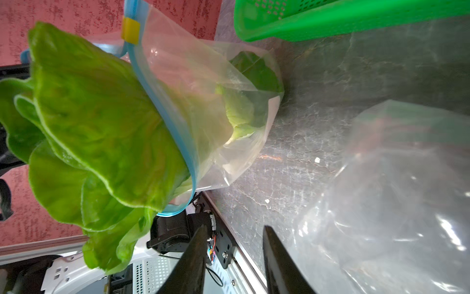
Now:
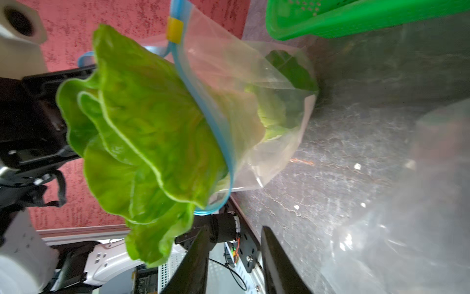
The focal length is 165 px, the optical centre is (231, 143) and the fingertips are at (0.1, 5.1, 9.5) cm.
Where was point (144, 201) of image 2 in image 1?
[96, 208]
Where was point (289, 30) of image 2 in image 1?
[254, 32]
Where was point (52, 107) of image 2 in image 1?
out of view
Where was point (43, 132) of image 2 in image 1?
out of view
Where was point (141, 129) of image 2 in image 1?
[86, 136]
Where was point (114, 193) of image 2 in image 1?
[67, 201]
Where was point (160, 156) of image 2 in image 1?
[108, 163]
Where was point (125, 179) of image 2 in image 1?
[78, 183]
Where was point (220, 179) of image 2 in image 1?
[185, 181]
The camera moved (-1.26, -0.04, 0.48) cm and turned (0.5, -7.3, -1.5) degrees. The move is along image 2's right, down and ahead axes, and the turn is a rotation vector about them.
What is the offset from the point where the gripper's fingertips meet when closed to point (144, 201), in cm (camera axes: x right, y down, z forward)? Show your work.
Match in image 1: (96, 208)
Lens distortion: small
With the camera's turn undone = (96, 208) rotated by (-0.5, 7.3, 1.5) degrees = (126, 201)
Parallax in x = 126 - 144 = -18 px
Pixels from centre = 126 - 231 = -105 px
Depth = (focal length × move right - pixels from centre × move ahead) / parallax = (165 × (-1.26) - (-105) × 0.48) / (-18) = (-207.9 - (-50.4)) / (-18) = -157.5 / (-18) = 8.8 cm
Right of the camera ≈ -4.7 cm
Down from the camera ≈ 2.8 cm
Offset = (right, down, depth) - fingertips = (-4.7, 2.8, 8.8) - (0.1, 5.1, 9.5) = (-4.8, -2.3, -0.7) cm
Between the fingers? no
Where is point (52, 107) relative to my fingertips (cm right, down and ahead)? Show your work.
Match in image 1: out of view, so can't triangulate
Depth by eye ≈ 13.9 cm
Right of the camera ≈ -15.2 cm
Down from the camera ≈ -2.9 cm
Offset = (right, down, depth) - fingertips = (-15.2, -2.9, 13.9) - (0.1, 5.1, 9.5) = (-15.3, -8.0, 4.4) cm
Between the fingers? no
